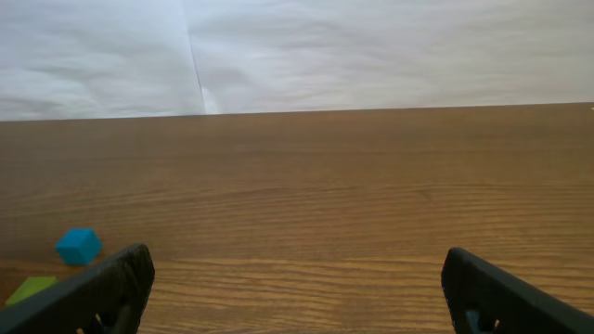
(1) With pixel columns counted from the left edge, is the centre column minus the green cube at <33, 284>'s column negative or positive?
Solution: Positive.
(2) A crop window starts centred on the image; to move it farther from the green cube at <33, 284>, should it slide right or left?
Solution: Right.
